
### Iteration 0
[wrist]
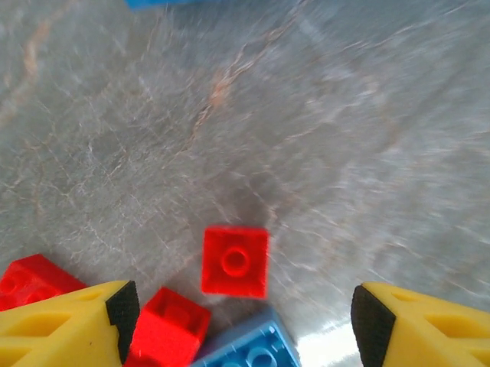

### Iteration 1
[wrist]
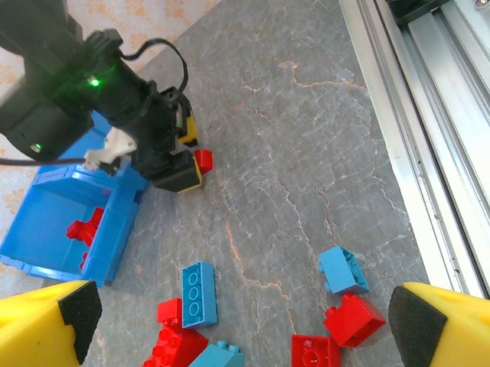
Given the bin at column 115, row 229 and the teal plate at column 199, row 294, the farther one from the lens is the bin.
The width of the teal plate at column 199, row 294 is 4 centimetres.
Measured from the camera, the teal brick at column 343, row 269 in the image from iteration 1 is 22 centimetres away.
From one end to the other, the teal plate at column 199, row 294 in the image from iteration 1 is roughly 7 centimetres.
